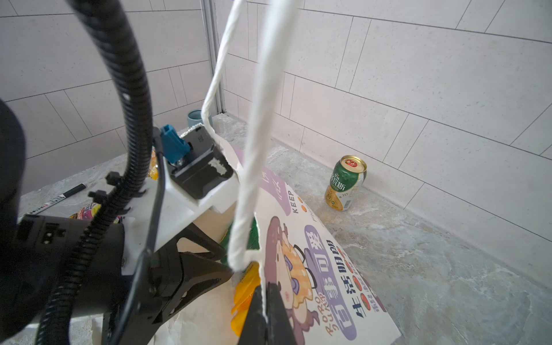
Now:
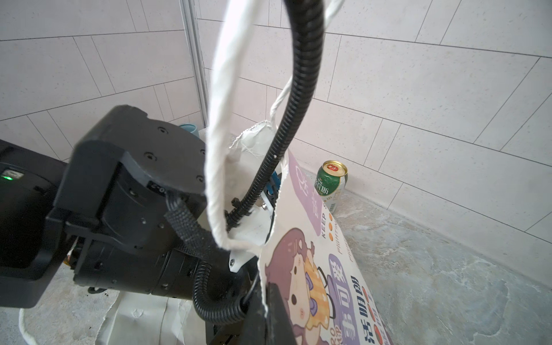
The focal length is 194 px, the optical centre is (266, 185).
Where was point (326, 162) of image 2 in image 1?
[344, 157]
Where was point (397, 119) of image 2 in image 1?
[424, 114]
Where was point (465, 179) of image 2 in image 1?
[495, 183]
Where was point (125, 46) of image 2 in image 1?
[141, 26]
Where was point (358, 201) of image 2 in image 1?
[373, 199]
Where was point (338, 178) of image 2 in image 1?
[357, 174]
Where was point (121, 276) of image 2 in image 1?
moved
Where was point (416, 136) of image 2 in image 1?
[445, 134]
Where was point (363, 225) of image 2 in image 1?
[378, 224]
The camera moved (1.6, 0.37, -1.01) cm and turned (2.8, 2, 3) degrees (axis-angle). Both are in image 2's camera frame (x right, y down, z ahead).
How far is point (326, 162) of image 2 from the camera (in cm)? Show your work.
In image 1: (344, 157)
Lens distortion: small
With the camera's turn undone = (344, 157) rotated by (-2.8, -2, -3) degrees = (334, 163)
Parallax in x = 334 - 326 = 8 px, too small to triangulate
Depth by eye ≈ 44.1 cm
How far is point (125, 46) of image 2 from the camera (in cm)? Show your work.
In image 1: (141, 26)
Lens distortion: small, but non-square pixels can throw off triangulation
Depth by eye ≈ 54.8 cm
